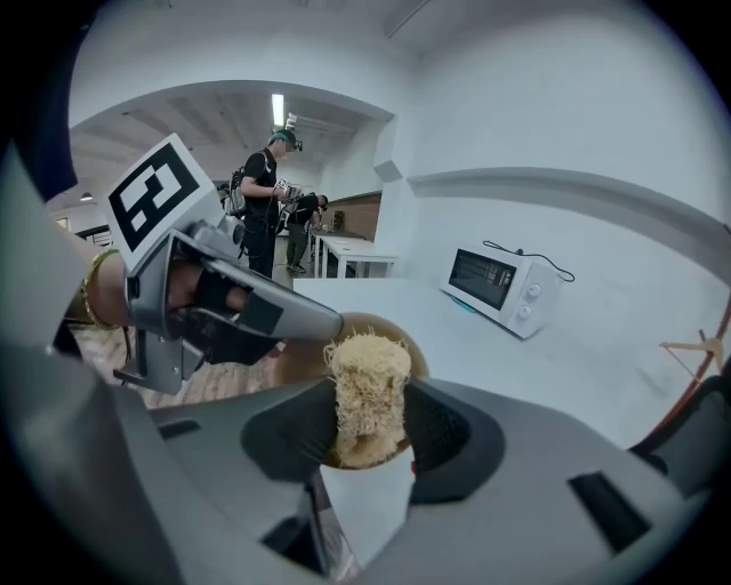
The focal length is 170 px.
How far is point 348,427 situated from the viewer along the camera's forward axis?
0.09m

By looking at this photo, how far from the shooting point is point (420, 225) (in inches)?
60.24

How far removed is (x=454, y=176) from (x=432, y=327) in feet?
3.96

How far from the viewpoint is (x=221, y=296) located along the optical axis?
3.40 inches

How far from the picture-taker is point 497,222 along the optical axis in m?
0.90

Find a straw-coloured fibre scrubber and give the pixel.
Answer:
(369, 393)

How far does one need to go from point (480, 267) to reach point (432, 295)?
0.23 meters

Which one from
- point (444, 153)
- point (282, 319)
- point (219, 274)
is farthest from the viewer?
point (444, 153)

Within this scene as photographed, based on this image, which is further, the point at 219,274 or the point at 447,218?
the point at 447,218

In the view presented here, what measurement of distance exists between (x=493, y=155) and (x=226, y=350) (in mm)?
1321

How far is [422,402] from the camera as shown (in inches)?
3.06

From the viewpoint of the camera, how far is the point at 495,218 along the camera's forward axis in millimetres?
906

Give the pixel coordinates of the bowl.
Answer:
[303,354]

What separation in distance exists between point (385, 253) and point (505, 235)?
99.4cm

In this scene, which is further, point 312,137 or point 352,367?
point 312,137

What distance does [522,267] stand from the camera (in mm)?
432

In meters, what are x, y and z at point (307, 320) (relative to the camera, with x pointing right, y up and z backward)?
(-0.042, -0.021, -0.113)

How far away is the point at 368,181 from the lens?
2.23m

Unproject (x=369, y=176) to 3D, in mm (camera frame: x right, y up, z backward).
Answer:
(4, 1613, -2194)
